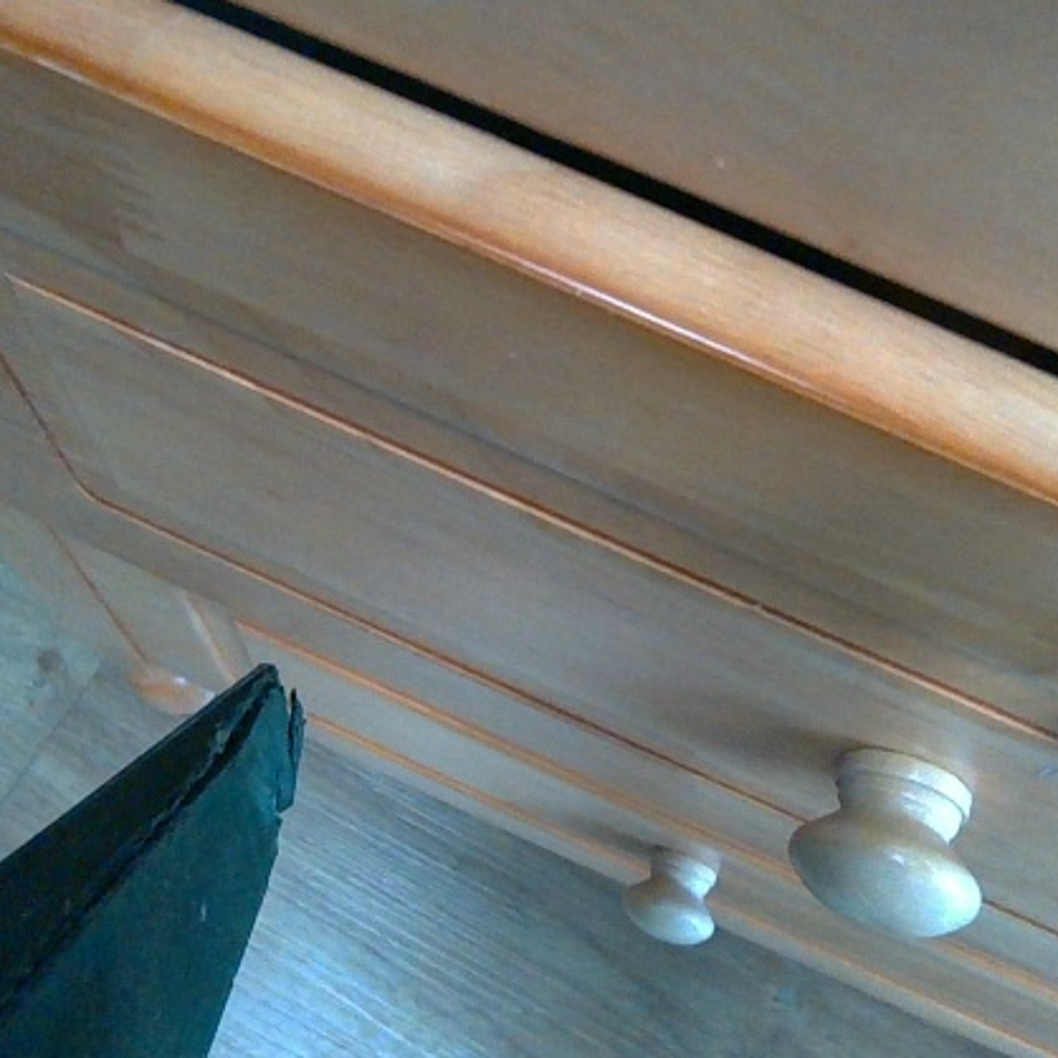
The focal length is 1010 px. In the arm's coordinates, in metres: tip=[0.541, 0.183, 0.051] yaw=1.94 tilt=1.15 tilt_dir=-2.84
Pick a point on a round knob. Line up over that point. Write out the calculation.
Round knob: at (884, 844)
Spot straight below the gripper: (475, 1053)
Error right in the picture: about 0.031 m
Error up in the picture: about -0.007 m, after correcting for the viewing angle (in raw pixels, the point is above the landing spot)
Picture right, in the arm's axes = (cos(yaw), sin(yaw)) = (cos(1.94), sin(1.94)) = (-0.361, 0.933)
Picture up, in the arm's axes = (-sin(yaw), cos(yaw)) = (-0.933, -0.361)
Move = error right * picture right + error up * picture up = 0.031 * (-0.361, 0.933) + (-0.007) * (-0.933, -0.361) = (-0.005, 0.031) m
New position = tip + move = (0.541, 0.183) + (-0.005, 0.031) = (0.536, 0.214) m
Distance to move = sqrt((-0.005)^2 + 0.031^2) = 0.031 m
Lined up already (within 0.02 m)? 0.031 >= 0.02, so no
